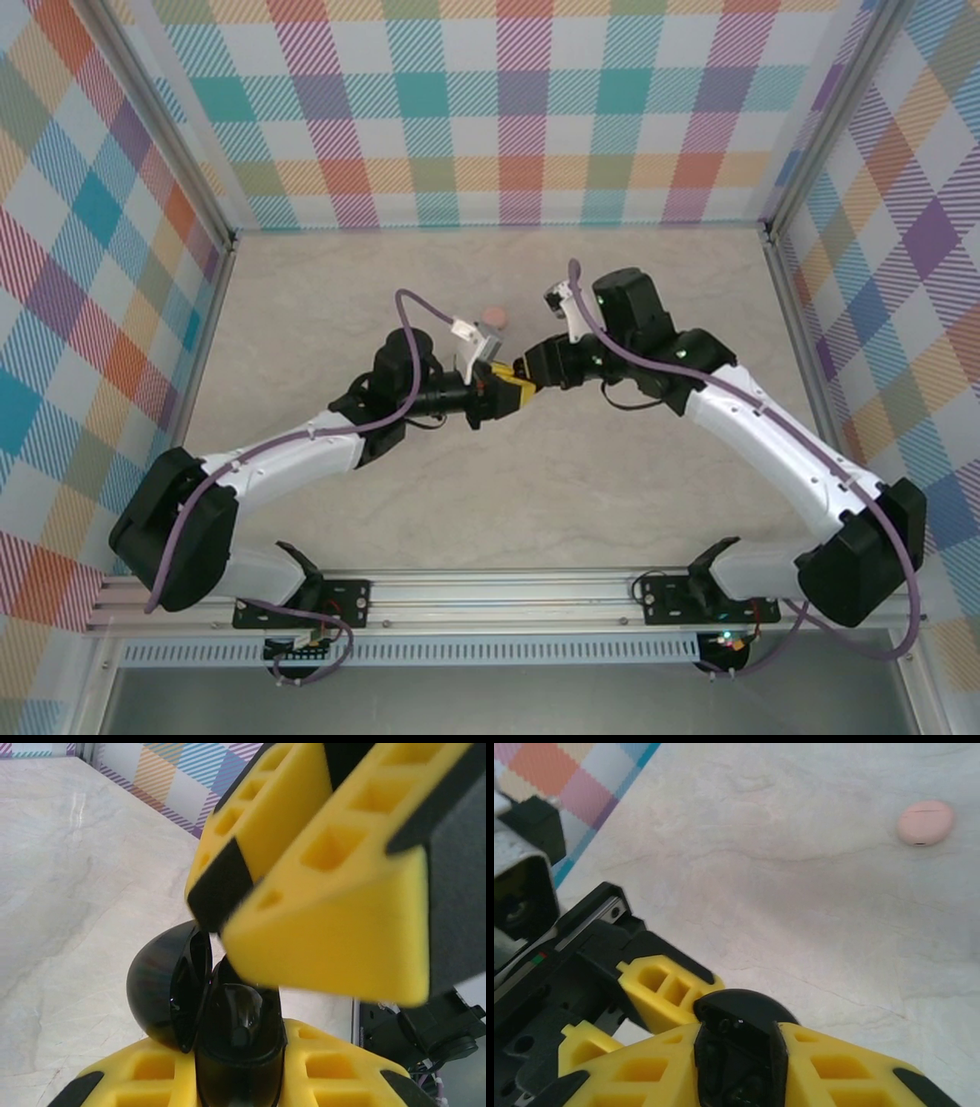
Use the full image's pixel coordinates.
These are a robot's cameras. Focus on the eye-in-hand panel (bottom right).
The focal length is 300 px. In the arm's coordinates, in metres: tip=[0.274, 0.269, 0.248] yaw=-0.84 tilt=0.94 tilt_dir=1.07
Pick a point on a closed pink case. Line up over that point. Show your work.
Closed pink case: at (925, 823)
Spot straight below the gripper: (750, 1039)
Gap right in the image ≈ 0.120 m
Gap up in the image ≈ 0.213 m
Image right, in the arm's axes = (cos(yaw), sin(yaw)) = (cos(-0.84), sin(-0.84)) = (0.667, -0.745)
Image up, in the arm's axes = (-sin(yaw), cos(yaw)) = (0.745, 0.667)
Move = gap right × image right + gap up × image up = 0.120 × (0.667, -0.745) + 0.213 × (0.745, 0.667) = (0.239, 0.053) m
New position = tip + move = (0.274, 0.269) + (0.239, 0.053) = (0.513, 0.322) m
Distance to move = √(0.239² + 0.053²) = 0.245 m
Lined up before moving (within 0.02 m)? 0.245 ≥ 0.02, so no
